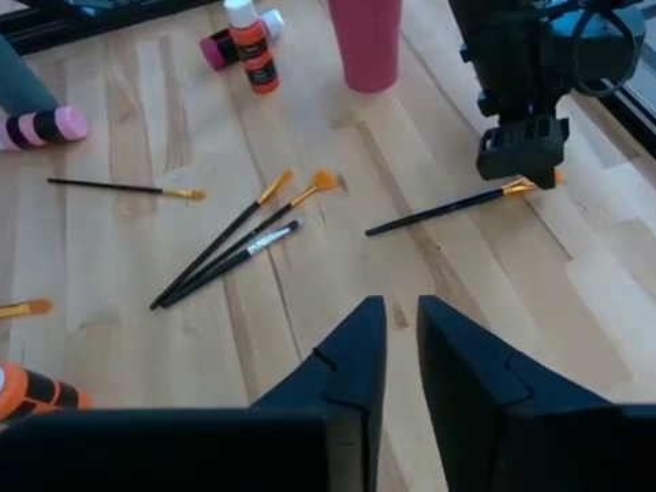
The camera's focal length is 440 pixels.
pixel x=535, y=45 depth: 0.292 m.
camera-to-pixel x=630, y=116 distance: 0.393 m.
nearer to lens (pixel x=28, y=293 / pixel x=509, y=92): Pixel x=509, y=92.
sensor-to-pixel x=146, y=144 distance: 0.486 m.
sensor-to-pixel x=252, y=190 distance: 0.431 m.
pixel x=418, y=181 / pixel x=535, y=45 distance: 0.151 m.
